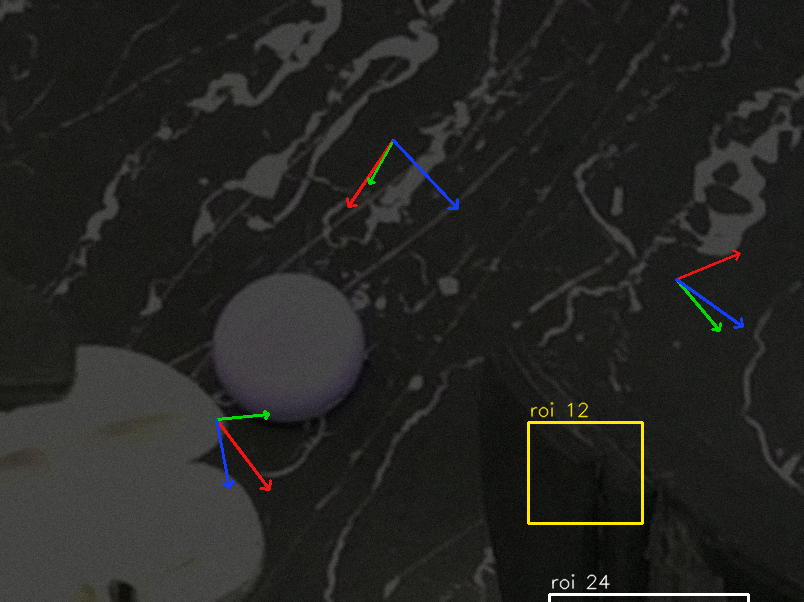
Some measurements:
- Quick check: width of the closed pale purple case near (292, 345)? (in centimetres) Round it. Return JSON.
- {"result_cm": 5}
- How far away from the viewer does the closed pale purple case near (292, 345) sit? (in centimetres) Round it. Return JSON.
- {"result_cm": 37}
